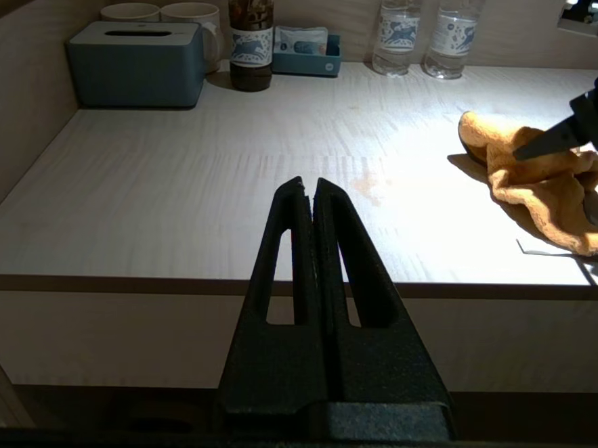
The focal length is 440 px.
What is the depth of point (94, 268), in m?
0.375
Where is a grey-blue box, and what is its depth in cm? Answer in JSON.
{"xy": [137, 63], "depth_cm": 56.6}
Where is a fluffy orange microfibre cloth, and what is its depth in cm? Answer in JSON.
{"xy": [543, 183], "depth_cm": 43.6}
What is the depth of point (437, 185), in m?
0.479
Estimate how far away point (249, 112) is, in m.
0.613
